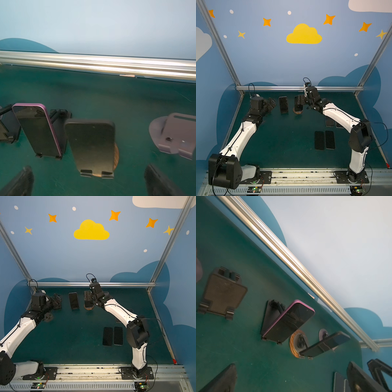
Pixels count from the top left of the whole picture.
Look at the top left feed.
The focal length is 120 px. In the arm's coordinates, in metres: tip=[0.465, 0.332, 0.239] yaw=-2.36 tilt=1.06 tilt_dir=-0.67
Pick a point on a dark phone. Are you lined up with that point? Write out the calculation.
Dark phone: pixel (90, 144)
Where the gripper would land if lowered straight down: (105, 181)
Gap right in the picture: about -0.011 m
Gap up in the picture: about 0.044 m
Picture right, in the arm's axes = (cos(yaw), sin(yaw)) = (cos(-2.36), sin(-2.36)) = (-0.710, -0.704)
Picture up, in the arm's axes = (-sin(yaw), cos(yaw)) = (0.704, -0.710)
Move = gap right * picture right + gap up * picture up = -0.011 * (-0.710, -0.704) + 0.044 * (0.704, -0.710) = (0.039, -0.023) m
Target = tip + move = (0.465, 0.332) + (0.039, -0.023) = (0.504, 0.309) m
Length of the move = sqrt(0.039^2 + (-0.023)^2) = 0.045 m
Lined up (within 0.02 m)? 0.045 >= 0.02, so no
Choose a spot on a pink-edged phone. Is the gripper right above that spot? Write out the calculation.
Pink-edged phone: pixel (37, 129)
Where the gripper would land if lowered straight down: (105, 181)
Gap right in the picture: about -0.131 m
Gap up in the picture: about 0.089 m
Picture right, in the arm's axes = (cos(yaw), sin(yaw)) = (cos(-2.36), sin(-2.36)) = (-0.710, -0.704)
Picture up, in the arm's axes = (-sin(yaw), cos(yaw)) = (0.704, -0.710)
Move = gap right * picture right + gap up * picture up = -0.131 * (-0.710, -0.704) + 0.089 * (0.704, -0.710) = (0.156, 0.029) m
Target = tip + move = (0.465, 0.332) + (0.156, 0.029) = (0.621, 0.361) m
Length of the move = sqrt(0.156^2 + 0.029^2) = 0.159 m
Lined up (within 0.02 m)? 0.159 >= 0.02, so no
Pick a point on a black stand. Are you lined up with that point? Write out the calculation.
Black stand: pixel (61, 113)
Where the gripper would land if lowered straight down: (105, 181)
Gap right in the picture: about -0.112 m
Gap up in the picture: about 0.162 m
Picture right, in the arm's axes = (cos(yaw), sin(yaw)) = (cos(-2.36), sin(-2.36)) = (-0.710, -0.704)
Picture up, in the arm's axes = (-sin(yaw), cos(yaw)) = (0.704, -0.710)
Move = gap right * picture right + gap up * picture up = -0.112 * (-0.710, -0.704) + 0.162 * (0.704, -0.710) = (0.194, -0.036) m
Target = tip + move = (0.465, 0.332) + (0.194, -0.036) = (0.659, 0.296) m
Length of the move = sqrt(0.194^2 + (-0.036)^2) = 0.197 m
Lined up (within 0.02 m)? 0.197 >= 0.02, so no
